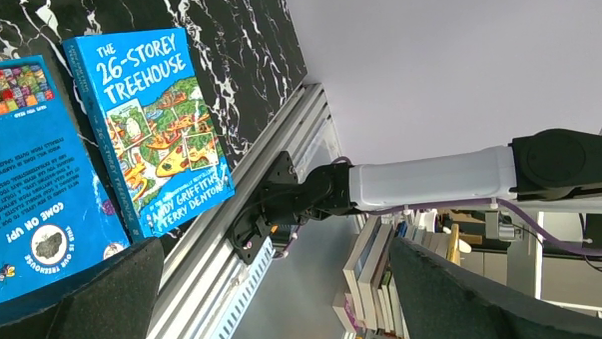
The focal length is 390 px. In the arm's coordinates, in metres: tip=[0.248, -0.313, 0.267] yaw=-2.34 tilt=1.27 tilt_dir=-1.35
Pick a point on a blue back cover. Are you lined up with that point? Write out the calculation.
Blue back cover: pixel (41, 223)
Spot straight below the gripper: (1, 228)
Gap right in the image ~ 0.029 m
Gap up in the image ~ 0.003 m
Image right, in the arm's axes = (cos(yaw), sin(yaw)) = (cos(-2.34), sin(-2.34)) = (-0.696, -0.718)
Image up, in the arm's axes = (-sin(yaw), cos(yaw)) = (0.718, -0.696)
Move = gap right * image right + gap up * image up = 0.029 * (-0.696, -0.718) + 0.003 * (0.718, -0.696) = (-0.018, -0.023) m
Goal = tip + move = (0.248, -0.313) + (-0.018, -0.023) = (0.230, -0.336) m
Length of the move = sqrt((-0.018)**2 + (-0.023)**2) = 0.029 m
Lined up (within 0.02 m)? 0.029 >= 0.02, so no
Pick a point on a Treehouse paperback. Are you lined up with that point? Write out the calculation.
Treehouse paperback: pixel (148, 113)
Spot straight below the gripper: (1, 228)
Gap right in the image ~ 0.135 m
Gap up in the image ~ 0.111 m
Image right, in the arm's axes = (cos(yaw), sin(yaw)) = (cos(-2.34), sin(-2.34)) = (-0.696, -0.718)
Image up, in the arm's axes = (-sin(yaw), cos(yaw)) = (0.718, -0.696)
Move = gap right * image right + gap up * image up = 0.135 * (-0.696, -0.718) + 0.111 * (0.718, -0.696) = (-0.014, -0.174) m
Goal = tip + move = (0.248, -0.313) + (-0.014, -0.174) = (0.234, -0.487) m
Length of the move = sqrt((-0.014)**2 + (-0.174)**2) = 0.175 m
Lined up (within 0.02 m)? 0.175 >= 0.02, so no
